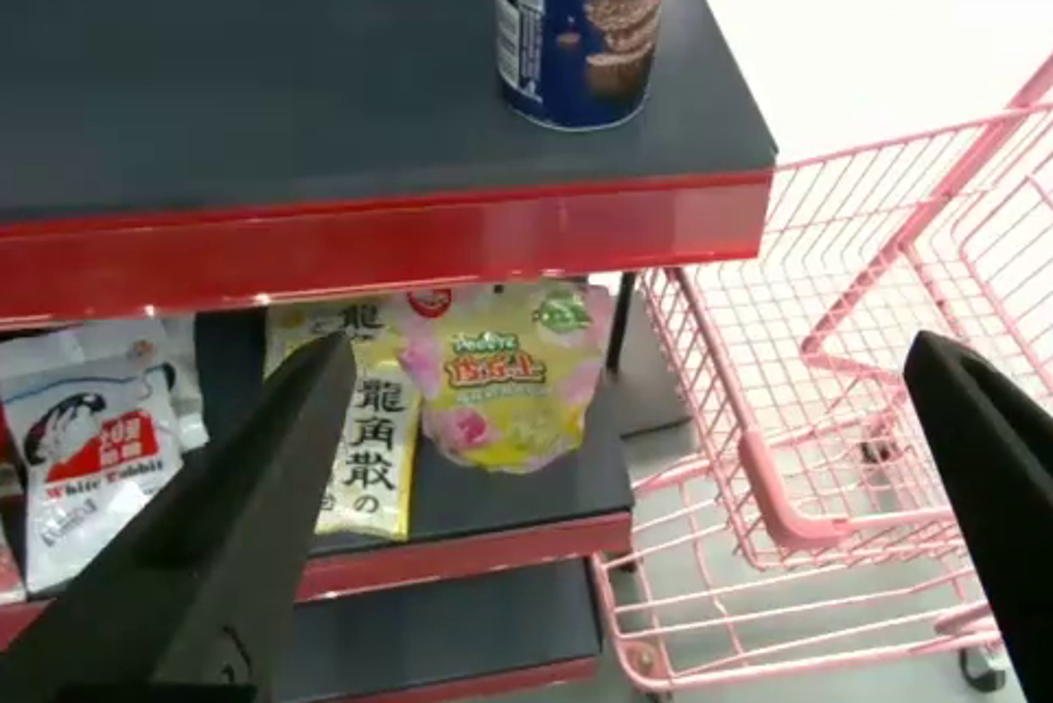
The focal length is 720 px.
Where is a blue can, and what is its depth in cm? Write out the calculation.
Pixel: (579, 53)
Opposite edges: (495, 59), (653, 59)
Size in the image = 653 - 495 = 158 px
Physical size: about 6.2 cm
Depth = focal length * physical size / size in the image = 720 * 6.2 / 158 = 28.3 cm
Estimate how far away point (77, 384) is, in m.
0.62
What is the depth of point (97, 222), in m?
0.26
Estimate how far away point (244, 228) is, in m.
0.27
